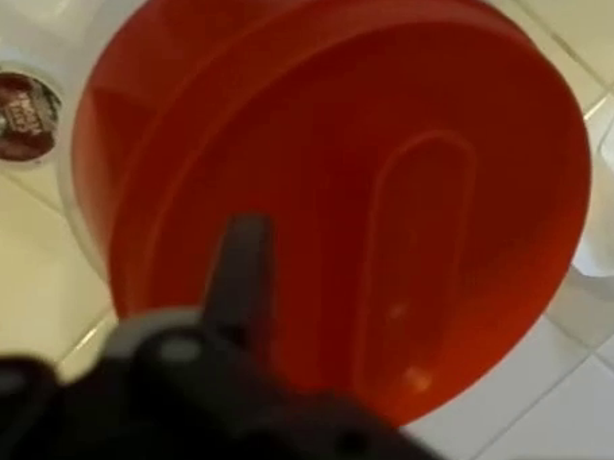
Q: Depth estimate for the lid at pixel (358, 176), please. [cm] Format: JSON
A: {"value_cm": 20.9}
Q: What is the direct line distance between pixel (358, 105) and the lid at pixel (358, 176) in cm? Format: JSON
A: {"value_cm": 1.5}
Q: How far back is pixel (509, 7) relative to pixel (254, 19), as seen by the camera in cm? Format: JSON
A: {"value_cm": 24.8}
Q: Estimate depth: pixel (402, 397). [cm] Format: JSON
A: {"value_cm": 24.5}
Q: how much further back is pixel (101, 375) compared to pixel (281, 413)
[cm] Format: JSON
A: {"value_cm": 2.2}
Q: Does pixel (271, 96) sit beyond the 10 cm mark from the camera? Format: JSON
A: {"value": true}
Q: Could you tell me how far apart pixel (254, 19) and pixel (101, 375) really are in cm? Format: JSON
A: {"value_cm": 10.8}
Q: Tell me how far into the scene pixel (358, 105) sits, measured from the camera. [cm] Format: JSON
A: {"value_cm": 20.4}
